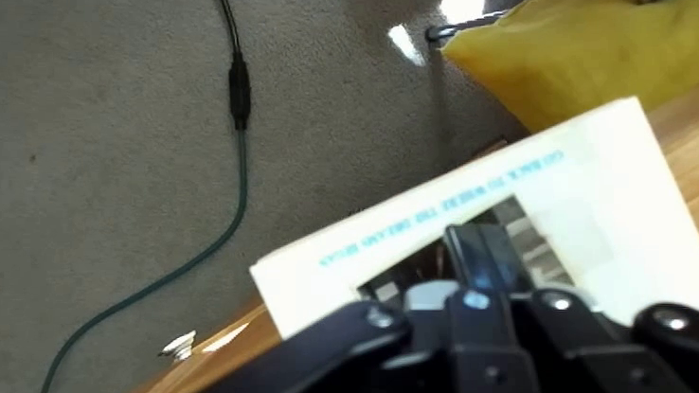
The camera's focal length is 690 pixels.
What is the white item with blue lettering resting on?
A wooden surface

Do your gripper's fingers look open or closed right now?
I can't tell for sure, because the dark fingers are blurry and partly cut off at the bottom of the view.

I'd like to know the distance between the surface at (66, 61) and the point at (617, 205).
Roughly 1.006m

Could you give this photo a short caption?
A black gripper reaches over a white printed item on a wooden surface, with a cable and something yellow nearby.

